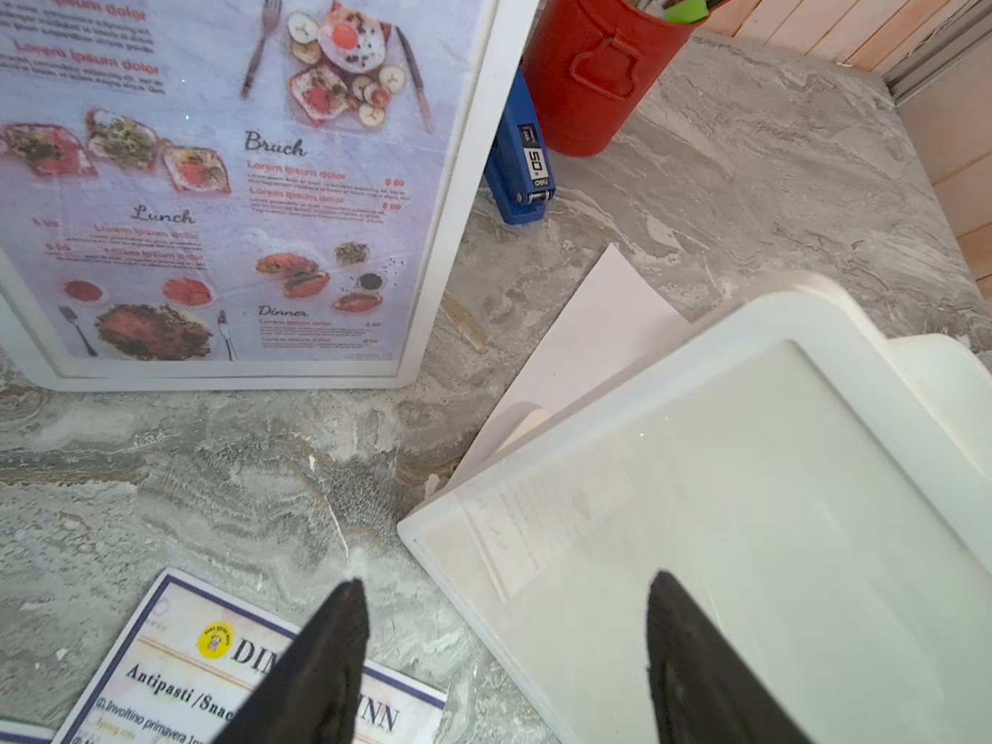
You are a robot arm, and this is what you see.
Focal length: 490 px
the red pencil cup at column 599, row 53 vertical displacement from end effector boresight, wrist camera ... 8.7 centimeters up
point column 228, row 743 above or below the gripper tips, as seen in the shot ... Below
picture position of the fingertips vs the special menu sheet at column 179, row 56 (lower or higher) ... Lower
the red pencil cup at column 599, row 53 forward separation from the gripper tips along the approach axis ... 26.8 centimeters
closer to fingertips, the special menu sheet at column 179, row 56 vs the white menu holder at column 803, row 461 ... The white menu holder
